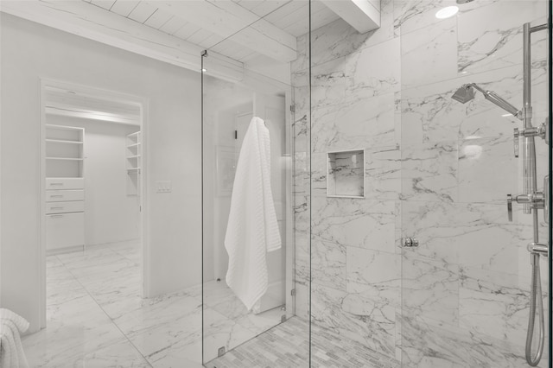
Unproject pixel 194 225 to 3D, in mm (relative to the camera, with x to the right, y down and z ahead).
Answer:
(-897, 460, 3051)

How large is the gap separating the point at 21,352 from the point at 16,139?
1.44 meters

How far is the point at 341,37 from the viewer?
78.8 inches

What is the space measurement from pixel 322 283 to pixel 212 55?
1.71m

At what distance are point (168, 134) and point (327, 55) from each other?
1.77 metres

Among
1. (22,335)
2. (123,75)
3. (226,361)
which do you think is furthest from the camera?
(123,75)

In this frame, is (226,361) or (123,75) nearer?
(226,361)

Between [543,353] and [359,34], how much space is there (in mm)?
1881

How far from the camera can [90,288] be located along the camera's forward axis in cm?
303

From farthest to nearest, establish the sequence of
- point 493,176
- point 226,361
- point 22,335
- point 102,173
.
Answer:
point 102,173 → point 22,335 → point 226,361 → point 493,176

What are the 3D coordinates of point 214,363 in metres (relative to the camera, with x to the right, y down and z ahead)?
(-0.37, 1.08, 1.68)

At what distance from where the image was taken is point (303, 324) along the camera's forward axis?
140cm

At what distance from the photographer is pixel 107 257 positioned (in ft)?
13.8

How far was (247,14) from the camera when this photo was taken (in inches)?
79.0

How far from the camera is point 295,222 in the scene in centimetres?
137

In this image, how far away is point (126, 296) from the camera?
2.80 metres

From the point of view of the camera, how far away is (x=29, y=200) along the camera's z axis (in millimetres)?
2092

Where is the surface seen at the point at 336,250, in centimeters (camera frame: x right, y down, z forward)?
(44, 49, 202)

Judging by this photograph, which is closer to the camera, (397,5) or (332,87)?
(397,5)

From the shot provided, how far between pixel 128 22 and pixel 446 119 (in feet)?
7.70

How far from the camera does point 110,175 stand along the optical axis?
5195mm

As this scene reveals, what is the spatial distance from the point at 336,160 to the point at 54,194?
4597mm

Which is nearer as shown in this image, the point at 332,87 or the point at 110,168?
the point at 332,87
